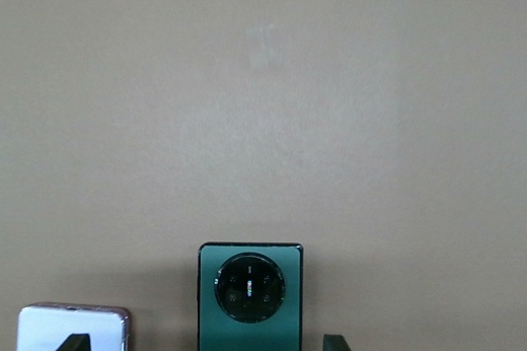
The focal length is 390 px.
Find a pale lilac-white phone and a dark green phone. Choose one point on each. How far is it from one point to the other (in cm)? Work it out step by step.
Pale lilac-white phone: pixel (45, 323), depth ≈ 26.5 cm
Dark green phone: pixel (247, 281), depth ≈ 25.0 cm
Difference across the image ≈ 14.1 cm
Depth difference = 26.5 − 25.0 = 1.5 cm
Straight-line distance = √(difference across the image² + depth difference²) = √(14.1² + 1.5²) = 14.2 cm
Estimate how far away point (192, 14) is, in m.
0.275
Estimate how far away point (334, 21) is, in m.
0.271
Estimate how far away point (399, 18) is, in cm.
26.9
